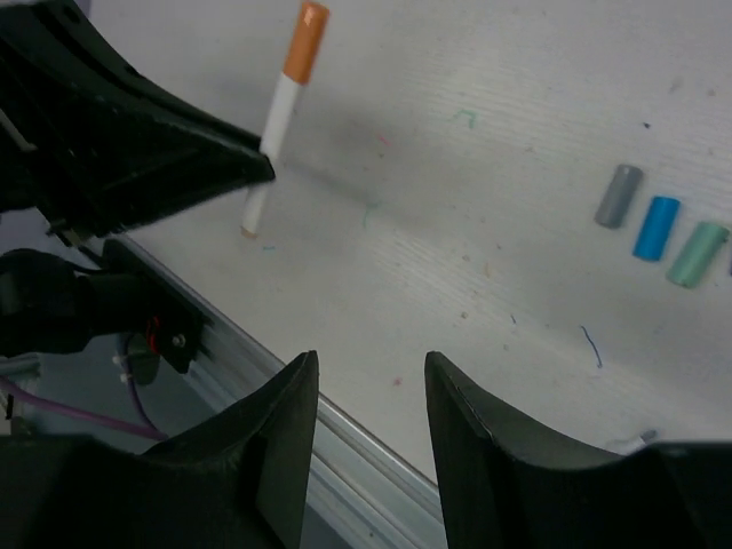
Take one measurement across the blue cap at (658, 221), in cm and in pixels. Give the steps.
Physical span ≈ 3.1 cm
Edge pixels: (645, 260), (667, 197)
Span in the image = √((667 − 645)² + (260 − 197)²) = 67 px
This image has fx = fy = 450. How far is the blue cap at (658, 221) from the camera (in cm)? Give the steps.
Distance from the camera = focal length × physical span / span in the image = 450 × 3.1 / 67 = 20.8 cm
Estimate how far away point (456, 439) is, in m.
0.093
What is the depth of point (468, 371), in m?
0.283
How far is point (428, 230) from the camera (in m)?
0.292
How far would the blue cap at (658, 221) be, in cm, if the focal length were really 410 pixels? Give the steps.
Distance from the camera = focal length × physical span / span in the image = 410 × 3.1 / 67 = 19.0 cm
